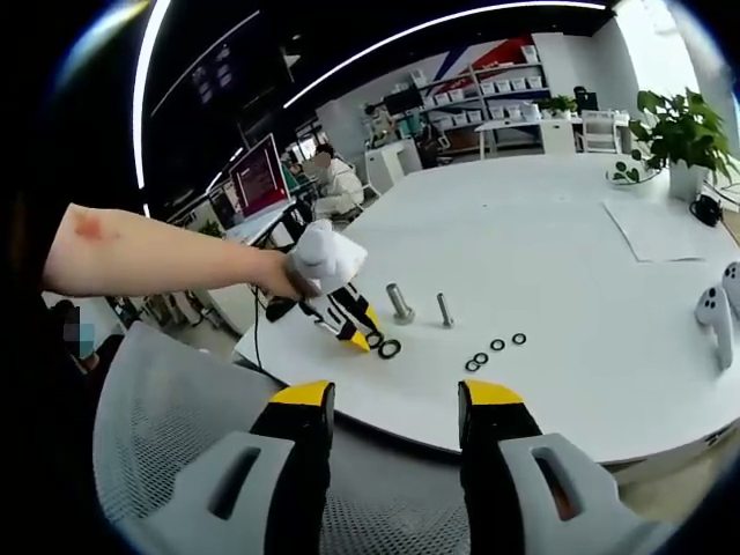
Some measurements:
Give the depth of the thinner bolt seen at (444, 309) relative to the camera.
32.4 cm
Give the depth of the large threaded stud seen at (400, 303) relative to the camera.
36.8 cm
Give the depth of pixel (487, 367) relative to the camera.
26.4 cm
